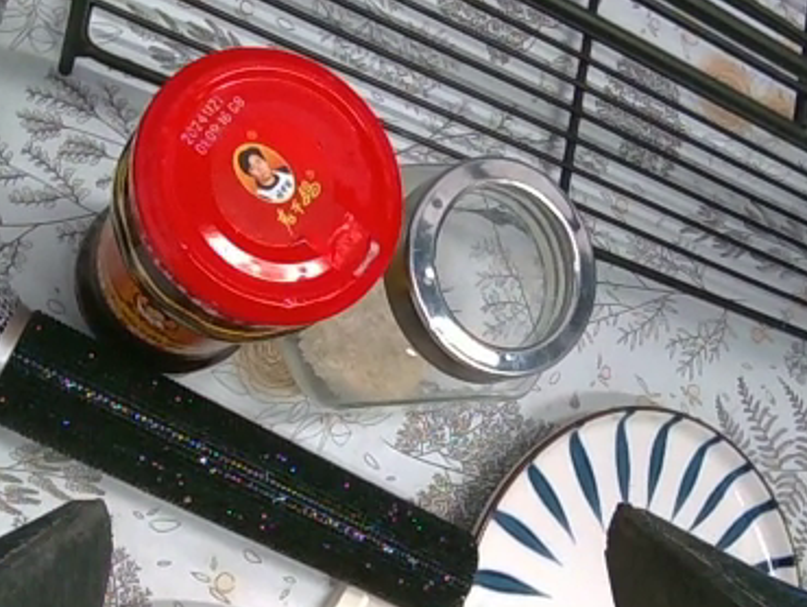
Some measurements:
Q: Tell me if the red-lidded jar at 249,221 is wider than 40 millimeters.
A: Yes.
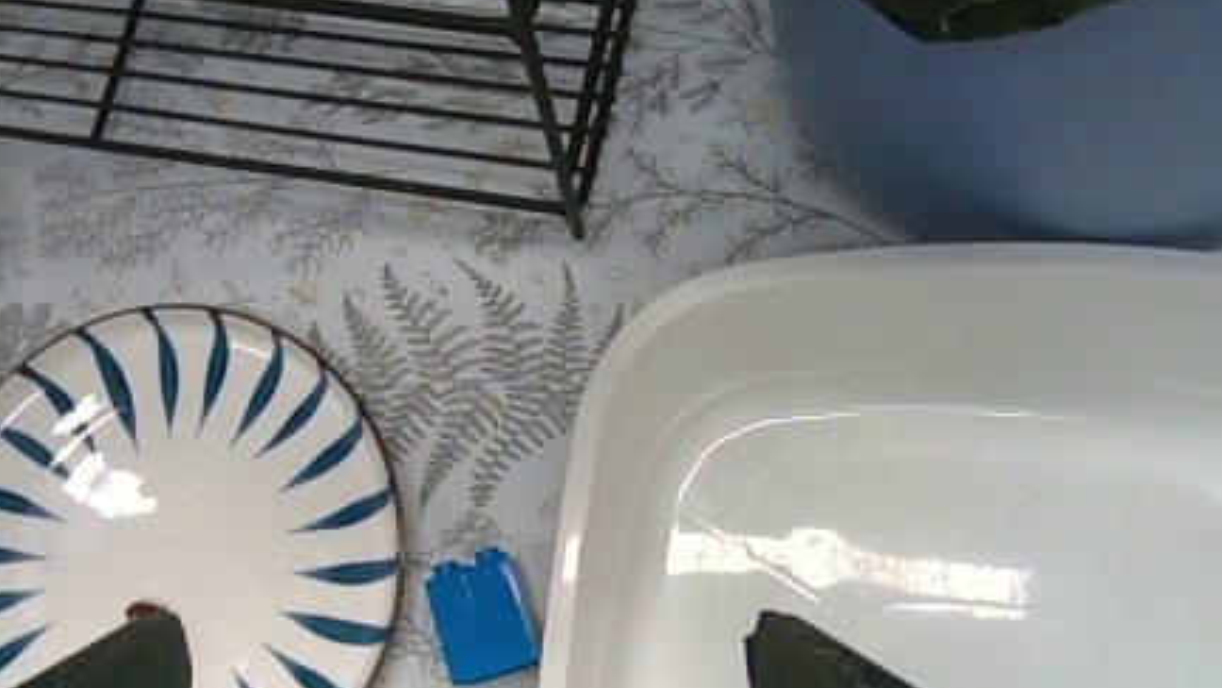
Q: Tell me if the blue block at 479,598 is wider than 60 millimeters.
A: No.
